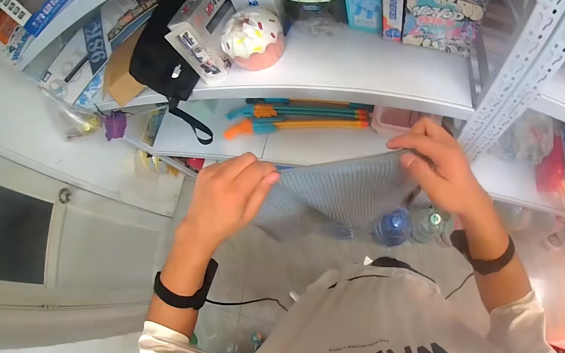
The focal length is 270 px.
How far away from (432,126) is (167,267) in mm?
407

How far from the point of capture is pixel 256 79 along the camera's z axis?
657 millimetres

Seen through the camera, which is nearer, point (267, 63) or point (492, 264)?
point (492, 264)

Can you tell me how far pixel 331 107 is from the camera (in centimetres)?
108.4

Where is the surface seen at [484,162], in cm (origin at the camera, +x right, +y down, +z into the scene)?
(86.6, -8.6, 94.8)

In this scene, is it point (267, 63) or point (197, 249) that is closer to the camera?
point (197, 249)

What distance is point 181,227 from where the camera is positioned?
34.1 centimetres

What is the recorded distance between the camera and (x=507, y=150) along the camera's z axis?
796mm

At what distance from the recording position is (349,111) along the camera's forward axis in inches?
42.23

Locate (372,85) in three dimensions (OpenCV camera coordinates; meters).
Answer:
(0.196, -0.211, 0.568)

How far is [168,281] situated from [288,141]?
0.856 metres

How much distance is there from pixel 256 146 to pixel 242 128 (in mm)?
121

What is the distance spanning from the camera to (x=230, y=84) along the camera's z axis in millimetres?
676

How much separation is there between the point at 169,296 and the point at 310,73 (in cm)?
54.4

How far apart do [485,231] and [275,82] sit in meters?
0.549

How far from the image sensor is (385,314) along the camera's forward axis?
33.7 cm

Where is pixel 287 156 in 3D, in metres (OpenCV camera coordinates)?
(0.018, -0.080, 1.115)

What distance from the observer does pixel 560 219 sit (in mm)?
792

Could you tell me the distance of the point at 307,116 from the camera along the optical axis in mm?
1128

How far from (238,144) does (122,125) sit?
21.32 inches
